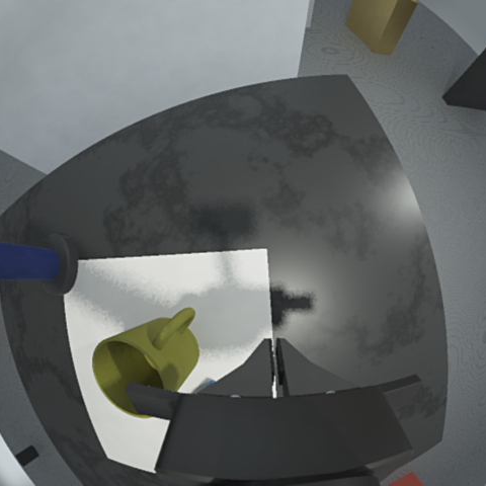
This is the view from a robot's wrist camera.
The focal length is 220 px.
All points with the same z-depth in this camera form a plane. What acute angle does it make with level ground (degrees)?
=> 9
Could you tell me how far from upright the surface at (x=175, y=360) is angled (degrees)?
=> 0
